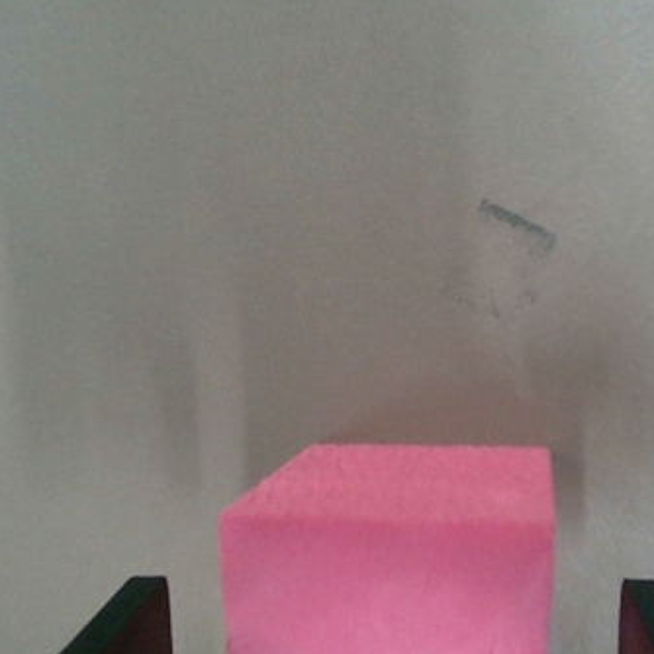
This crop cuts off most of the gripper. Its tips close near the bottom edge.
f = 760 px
(1) fingertips to the pink block under 6.7 centimetres? (yes/no)
Solution: yes
